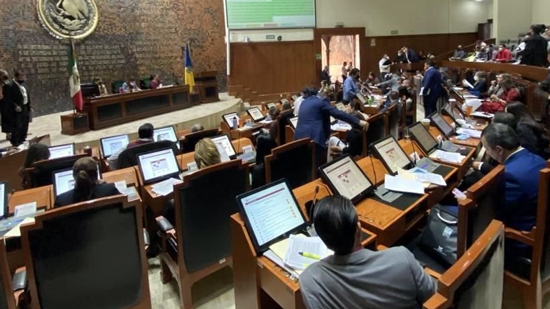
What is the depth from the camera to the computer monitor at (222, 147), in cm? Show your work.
Edge pixels: (218, 135), (230, 159)
Real span across the line of sight ≈ 30.6 cm
Span in the image = √((230 - 218)² + (159 - 135)²) = 27 px
Focal length ≈ 360 px
Distance = focal length · real span / span in the image = 360 · 30.6 / 27 = 408.0 cm
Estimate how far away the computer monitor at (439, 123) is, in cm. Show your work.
Edge pixels: (431, 114), (451, 136)
Real span across the line of sight ≈ 34.6 cm
Span in the image = √((451 - 431)² + (136 - 114)²) = 30 px
Distance = focal length · real span / span in the image = 360 · 34.6 / 30 = 415.2 cm
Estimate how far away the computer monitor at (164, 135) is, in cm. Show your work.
Edge pixels: (153, 133), (176, 133)
Real span across the line of sight ≈ 31.6 cm
Span in the image = 176 - 153 = 23 px
Distance = focal length · real span / span in the image = 360 · 31.6 / 23 = 494.6 cm
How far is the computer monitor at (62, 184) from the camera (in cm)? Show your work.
Edge pixels: (71, 169), (55, 196)
Real span across the line of sight ≈ 26.3 cm
Span in the image = √((71 - 55)² + (196 - 169)²) = 31 px
Distance = focal length · real span / span in the image = 360 · 26.3 / 31 = 305.4 cm
